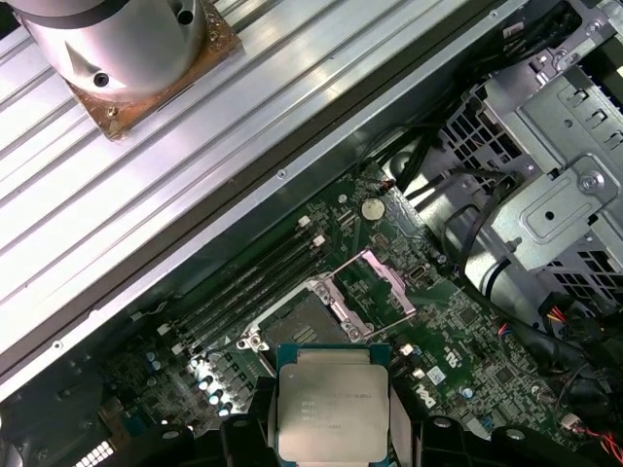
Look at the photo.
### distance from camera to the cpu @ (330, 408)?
14.3 centimeters

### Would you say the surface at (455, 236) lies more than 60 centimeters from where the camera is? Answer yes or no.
no

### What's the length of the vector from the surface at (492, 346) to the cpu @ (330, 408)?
23.9 centimeters

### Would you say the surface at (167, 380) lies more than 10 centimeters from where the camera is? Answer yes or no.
yes

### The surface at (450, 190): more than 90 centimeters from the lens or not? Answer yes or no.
no

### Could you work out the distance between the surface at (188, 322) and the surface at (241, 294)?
5.2 centimeters

